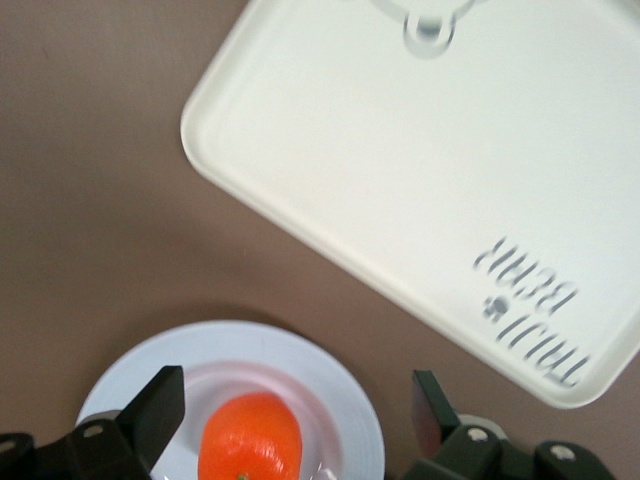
The camera's distance to the plate at <346, 395> comes out to 28.0 centimetres.
A straight line from the point at <191, 441> to the plate at <346, 395> would be 12.4 centimetres long.
The point at <413, 354> appears at a camera distance of 30.0 centimetres.
The point at <268, 291> appears at a camera distance of 28.8 centimetres.
